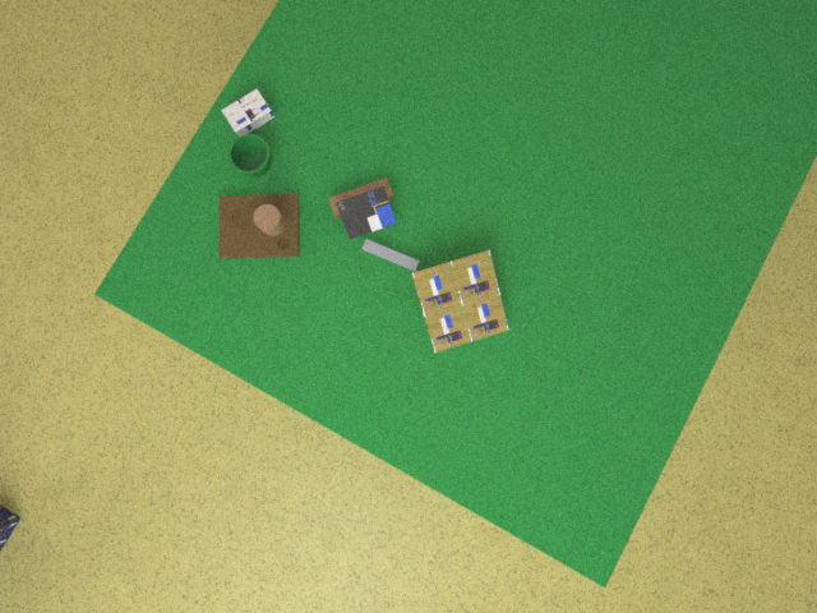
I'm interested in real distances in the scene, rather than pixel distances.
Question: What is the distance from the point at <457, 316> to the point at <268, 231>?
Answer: 373 millimeters.

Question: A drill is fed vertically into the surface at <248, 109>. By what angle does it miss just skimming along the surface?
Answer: 90 deg.

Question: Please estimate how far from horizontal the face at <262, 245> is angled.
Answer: 0 deg.

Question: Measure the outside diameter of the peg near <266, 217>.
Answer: 48 millimeters.

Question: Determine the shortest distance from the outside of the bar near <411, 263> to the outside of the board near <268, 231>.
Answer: 119 millimeters.

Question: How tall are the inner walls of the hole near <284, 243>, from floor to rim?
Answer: 5 millimeters.

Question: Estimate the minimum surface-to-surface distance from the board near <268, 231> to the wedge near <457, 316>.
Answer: 215 millimeters.

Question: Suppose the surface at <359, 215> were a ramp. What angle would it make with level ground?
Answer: 25 deg.

